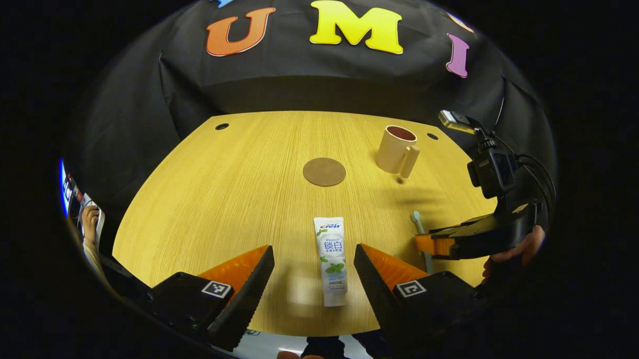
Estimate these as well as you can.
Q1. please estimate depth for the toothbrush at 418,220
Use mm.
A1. Roughly 248 mm

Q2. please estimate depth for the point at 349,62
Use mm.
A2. Roughly 451 mm

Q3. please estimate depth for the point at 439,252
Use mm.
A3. Roughly 151 mm

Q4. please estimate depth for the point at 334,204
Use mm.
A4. Roughly 284 mm

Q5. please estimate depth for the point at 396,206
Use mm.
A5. Roughly 283 mm

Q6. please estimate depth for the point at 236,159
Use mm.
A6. Roughly 362 mm

